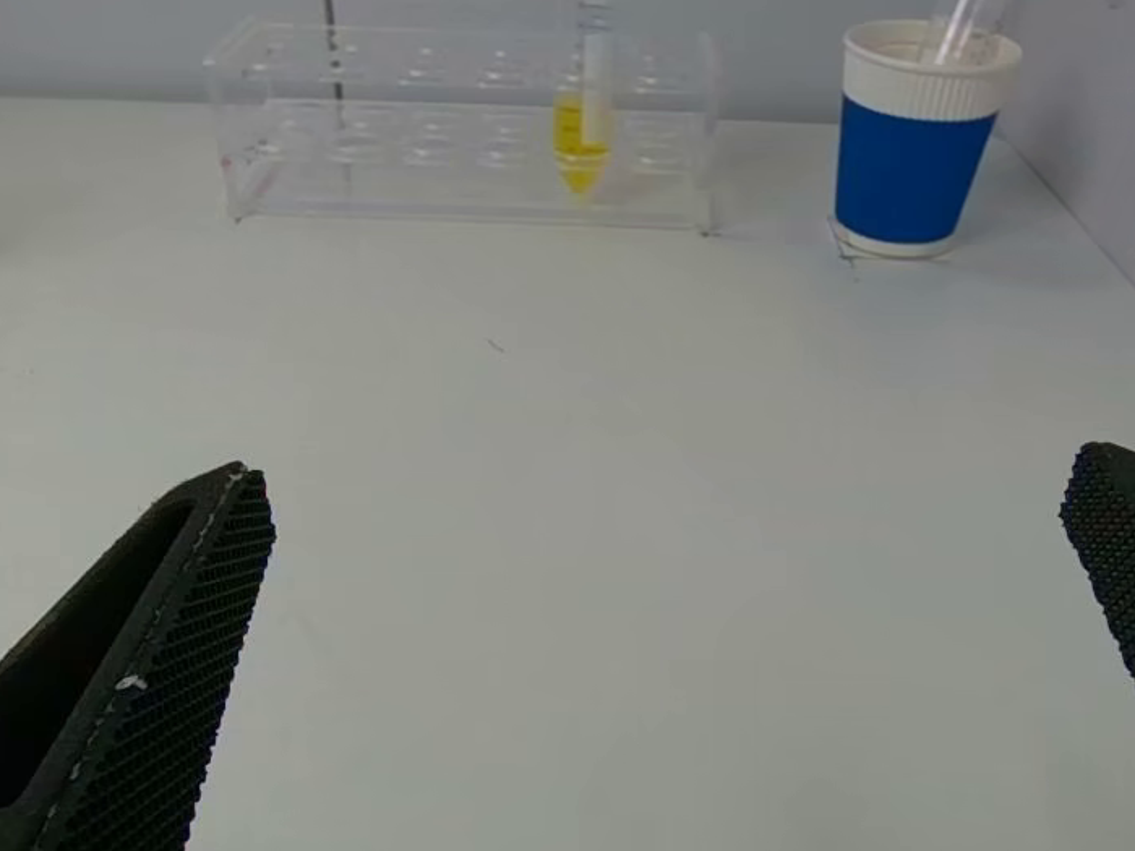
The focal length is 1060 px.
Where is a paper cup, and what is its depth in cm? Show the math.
Pixel: (921, 106)
Endpoints: (920, 257), (932, 64)
Size in the image = √((932 − 920)² + (257 − 64)²) = 193 px
Physical size ≈ 8.8 cm
Distance = focal length × physical size ÷ size in the image = 1060 × 8.8 ÷ 193 = 48.3 cm
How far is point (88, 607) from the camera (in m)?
0.10
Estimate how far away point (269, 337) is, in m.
0.43
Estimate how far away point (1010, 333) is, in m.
0.45
